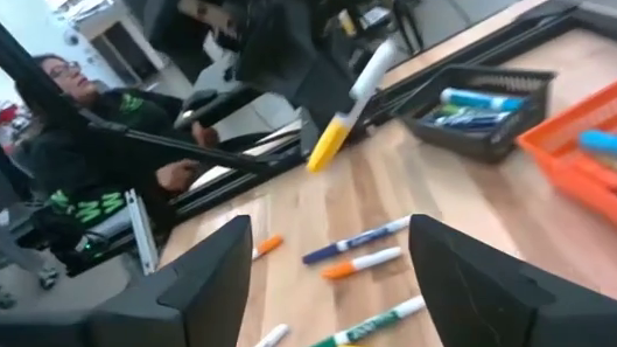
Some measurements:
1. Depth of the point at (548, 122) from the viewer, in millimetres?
340 millimetres
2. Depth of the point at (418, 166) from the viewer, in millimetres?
479 millimetres
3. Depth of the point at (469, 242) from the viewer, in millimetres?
86 millimetres
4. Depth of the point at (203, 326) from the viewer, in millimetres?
68 millimetres
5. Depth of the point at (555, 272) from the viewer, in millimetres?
298 millimetres
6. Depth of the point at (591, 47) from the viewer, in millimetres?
476 millimetres
